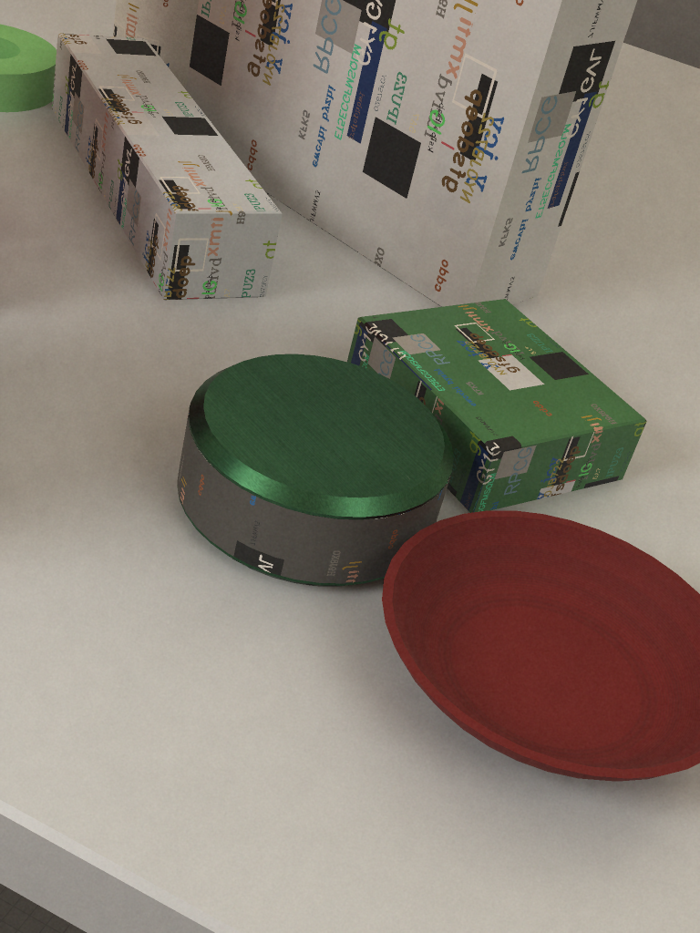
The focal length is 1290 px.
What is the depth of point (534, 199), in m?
0.538
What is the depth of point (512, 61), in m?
0.496
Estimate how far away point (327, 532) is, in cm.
37.8
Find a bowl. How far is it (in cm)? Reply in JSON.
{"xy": [551, 642], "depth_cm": 39.2}
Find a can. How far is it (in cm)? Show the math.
Position in the image: (311, 467)
Edges: (182, 447), (444, 493)
Size in pixels = √((444 - 182)² + (493 - 447)²) = 266 px
Real size ≈ 8.2 cm
Depth = focal length × real size / size in pixels = 1290 × 8.2 / 266 = 39.8 cm
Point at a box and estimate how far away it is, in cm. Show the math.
Position in the image: (503, 401)
Edges: (381, 314), (584, 488)
Size in pixels = √((584 - 381)² + (488 - 314)²) = 267 px
Real size ≈ 9.9 cm
Depth = focal length × real size / size in pixels = 1290 × 9.9 / 267 = 47.8 cm
